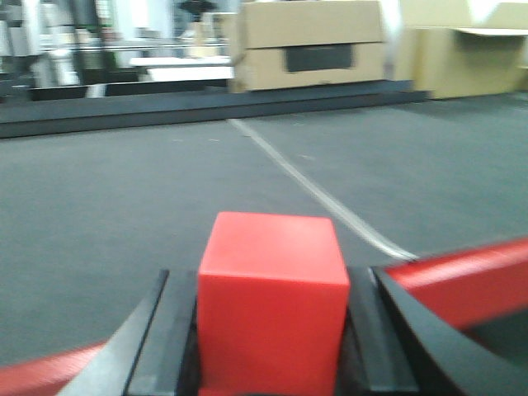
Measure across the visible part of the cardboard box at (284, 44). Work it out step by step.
Real span ≈ 56.3 cm
Edge pixels: (229, 47), (382, 40)
Span in the image = sqrt((382 - 229)^2 + (47 - 40)^2) = 153 px
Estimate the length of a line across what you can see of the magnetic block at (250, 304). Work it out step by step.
Real span ≈ 3.3 cm
Edge pixels: (197, 303), (346, 307)
Span in the image = sqrt((346 - 197)^2 + (307 - 303)^2) = 149 px
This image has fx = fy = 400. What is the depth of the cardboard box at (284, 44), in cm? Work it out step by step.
Distance = focal length * real span / span in the image = 400 * 56.3 / 153 = 147.2 cm
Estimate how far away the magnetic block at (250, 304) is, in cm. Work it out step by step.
Distance = focal length * real span / span in the image = 400 * 3.3 / 149 = 8.9 cm
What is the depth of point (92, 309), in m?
0.491
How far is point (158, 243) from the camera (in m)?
0.627
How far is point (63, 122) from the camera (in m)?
1.244
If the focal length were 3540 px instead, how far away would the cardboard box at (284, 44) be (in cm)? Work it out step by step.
Distance = focal length * real span / span in the image = 3540 * 56.3 / 153 = 1302.6 cm
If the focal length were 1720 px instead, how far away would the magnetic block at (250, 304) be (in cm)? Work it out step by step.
Distance = focal length * real span / span in the image = 1720 * 3.3 / 149 = 38.1 cm
